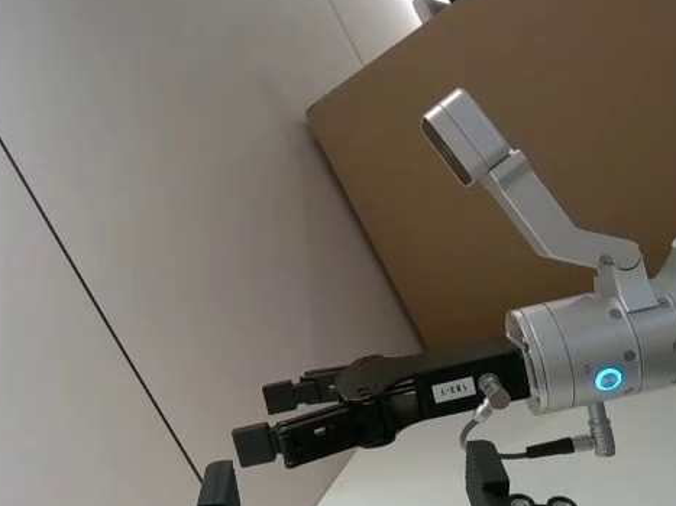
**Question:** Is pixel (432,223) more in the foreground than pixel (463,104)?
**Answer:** no

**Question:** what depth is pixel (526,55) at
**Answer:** 80.4 cm

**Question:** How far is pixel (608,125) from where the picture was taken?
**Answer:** 77.8 cm

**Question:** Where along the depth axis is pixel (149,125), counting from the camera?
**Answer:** 71.9 cm

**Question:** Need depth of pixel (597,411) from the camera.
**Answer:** 29.6 cm

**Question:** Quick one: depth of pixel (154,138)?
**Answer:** 71.9 cm

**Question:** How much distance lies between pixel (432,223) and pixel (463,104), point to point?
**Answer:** 65.3 cm

